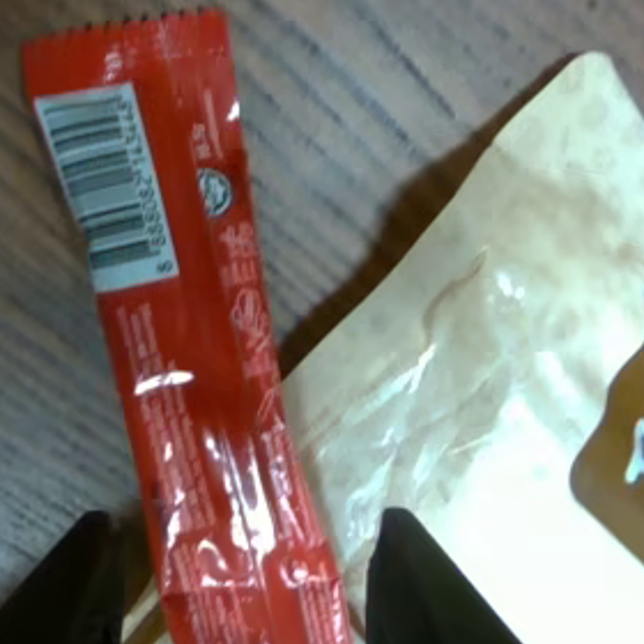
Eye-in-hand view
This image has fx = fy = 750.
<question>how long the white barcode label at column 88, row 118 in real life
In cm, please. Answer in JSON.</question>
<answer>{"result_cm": 3.0}</answer>
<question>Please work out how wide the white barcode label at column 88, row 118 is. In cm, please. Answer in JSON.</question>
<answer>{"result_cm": 1.4}</answer>
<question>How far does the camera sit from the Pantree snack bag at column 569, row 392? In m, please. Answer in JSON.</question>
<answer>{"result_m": 0.144}</answer>
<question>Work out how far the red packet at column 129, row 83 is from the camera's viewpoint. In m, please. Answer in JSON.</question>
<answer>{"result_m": 0.113}</answer>
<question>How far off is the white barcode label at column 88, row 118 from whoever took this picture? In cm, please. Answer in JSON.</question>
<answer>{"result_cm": 11.4}</answer>
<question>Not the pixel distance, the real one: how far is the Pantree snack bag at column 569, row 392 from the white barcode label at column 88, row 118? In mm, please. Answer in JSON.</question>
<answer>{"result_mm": 103}</answer>
